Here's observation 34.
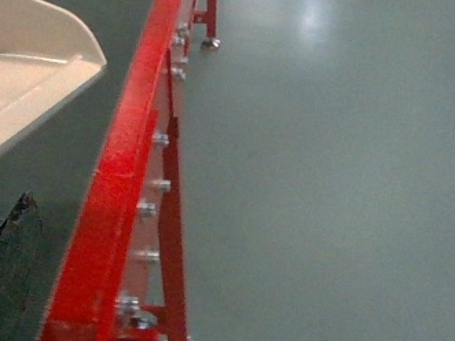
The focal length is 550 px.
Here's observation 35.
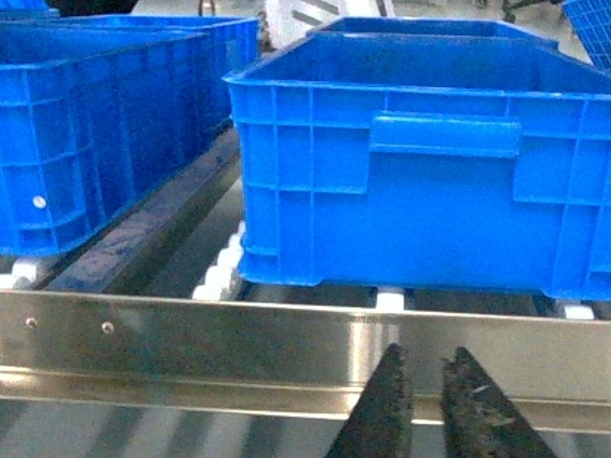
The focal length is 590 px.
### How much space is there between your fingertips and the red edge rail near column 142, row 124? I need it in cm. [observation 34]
That's about 35.5 cm.

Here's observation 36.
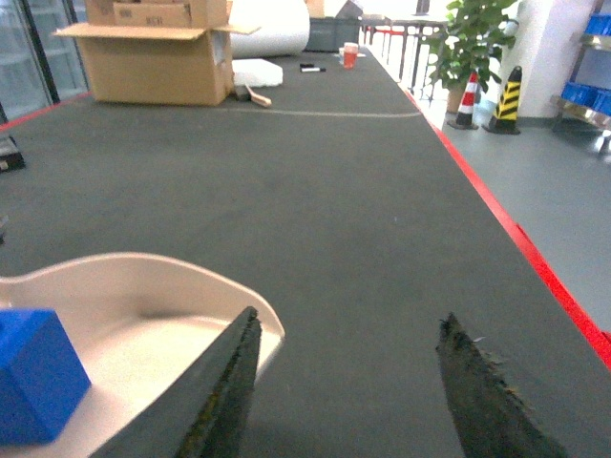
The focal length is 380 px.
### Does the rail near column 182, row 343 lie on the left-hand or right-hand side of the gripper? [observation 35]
Left, that's it.

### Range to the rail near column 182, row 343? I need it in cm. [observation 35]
Somewhere near 43.0 cm.

